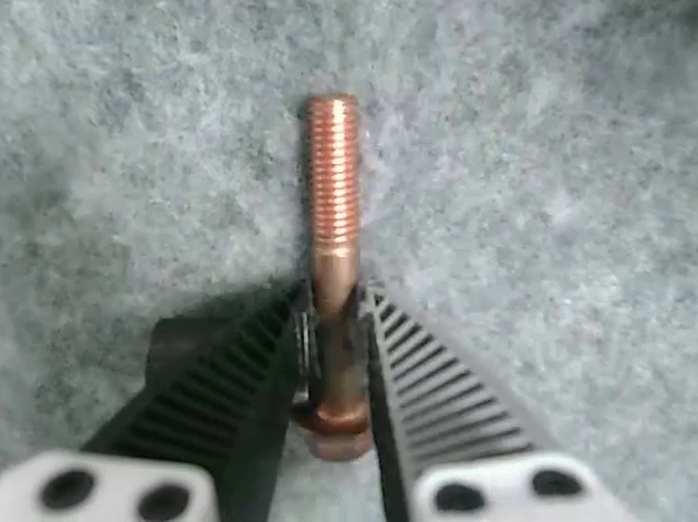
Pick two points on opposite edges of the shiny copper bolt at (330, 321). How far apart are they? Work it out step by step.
Real size ~ 7.3 cm
Edge pixels: (321, 98), (336, 459)
Size in the image = sqrt((336 - 321)**2 + (459 - 98)**2) = 361 px
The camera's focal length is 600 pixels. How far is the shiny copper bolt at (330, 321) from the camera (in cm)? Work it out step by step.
Distance = focal length * real size / size in the image = 600 * 7.3 / 361 = 12.1 cm
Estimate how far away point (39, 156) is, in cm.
12.5
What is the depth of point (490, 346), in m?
0.126
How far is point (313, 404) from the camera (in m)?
0.126
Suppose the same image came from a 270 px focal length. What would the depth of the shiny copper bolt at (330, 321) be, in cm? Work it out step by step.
Distance = focal length * real size / size in the image = 270 * 7.3 / 361 = 5.5 cm
